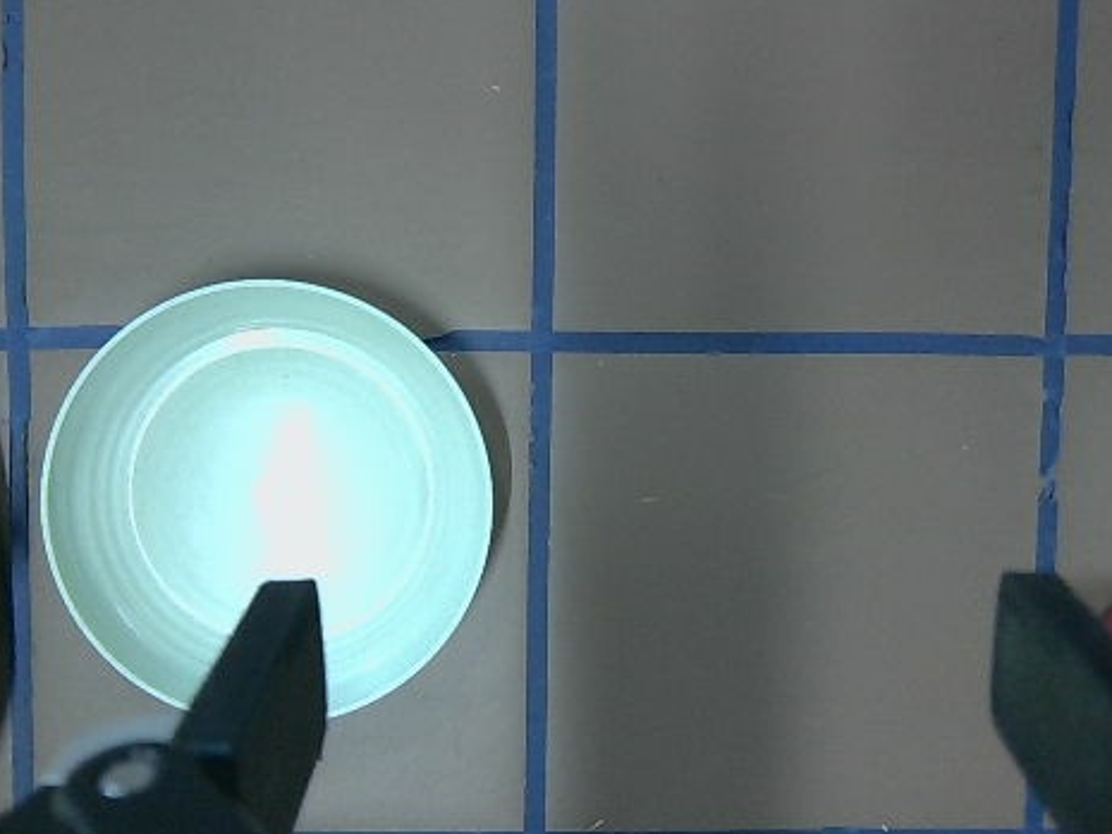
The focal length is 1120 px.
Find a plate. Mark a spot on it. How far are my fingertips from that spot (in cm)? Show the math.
Where the fingertips would meet: pixel (657, 601), depth ≈ 15.9 cm
Plate: pixel (261, 431), depth ≈ 50.8 cm
Ahead = object depth - fingertip depth = 50.8 - 15.9 = 34.9 cm
Right of the fingertips ≈ -15.4 cm
Down from the fingertips ≈ 0.7 cm
Distance = √(ahead² + right² + down²) = √(34.9² + (-15.4)² + 0.7²) = 38.2 cm
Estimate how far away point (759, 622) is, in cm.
52.4
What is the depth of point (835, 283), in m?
0.516
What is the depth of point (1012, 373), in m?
0.520
